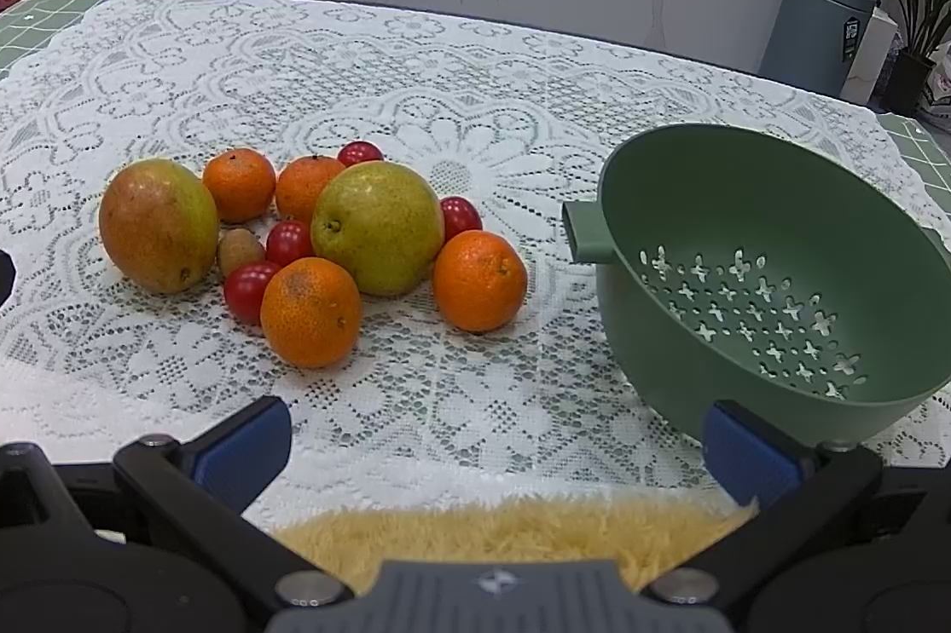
| the orange at pixel column 477, row 273 span across | 4.4 centimetres |
| range the green pear at pixel column 378, row 219 to the orange at pixel column 477, row 273 | 5.1 centimetres |
| deeper of the green colander and the green pear at pixel column 378, row 219 | the green colander |
